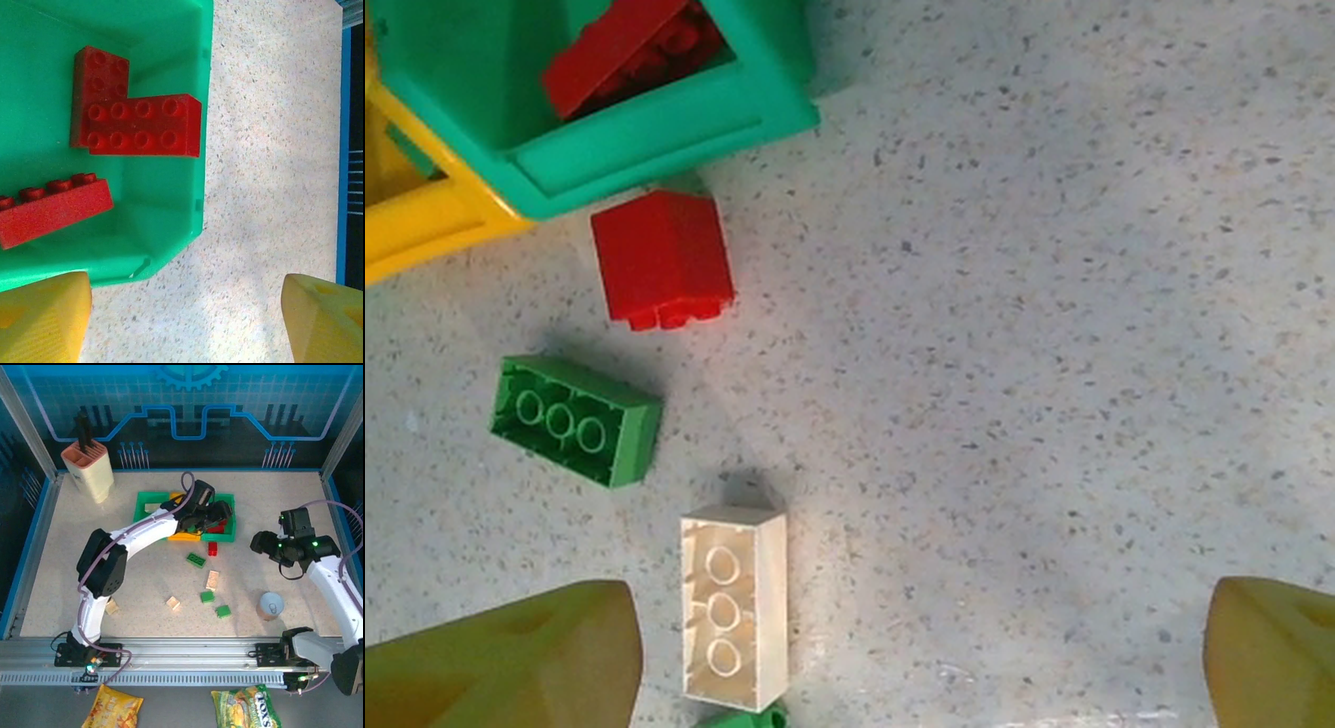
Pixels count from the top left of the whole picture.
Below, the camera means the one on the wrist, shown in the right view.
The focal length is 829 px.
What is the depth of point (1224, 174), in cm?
23.7
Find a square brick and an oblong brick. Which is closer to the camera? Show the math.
Square brick: pixel (661, 256), depth ~ 27.6 cm
Oblong brick: pixel (576, 421), depth ~ 30.7 cm
Comparison: 27.6 < 30.7
Answer: square brick
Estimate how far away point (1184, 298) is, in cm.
24.1
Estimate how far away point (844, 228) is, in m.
0.284
